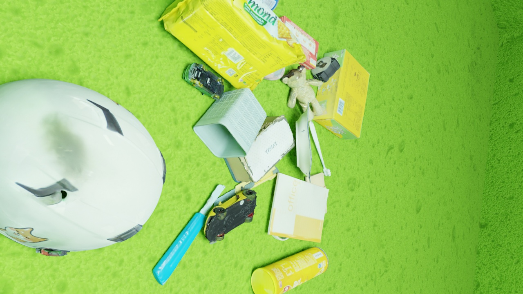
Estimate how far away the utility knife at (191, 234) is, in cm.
70.0
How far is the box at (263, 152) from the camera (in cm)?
81.1
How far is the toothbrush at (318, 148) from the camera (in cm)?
100.7
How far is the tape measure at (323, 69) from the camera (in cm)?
99.5
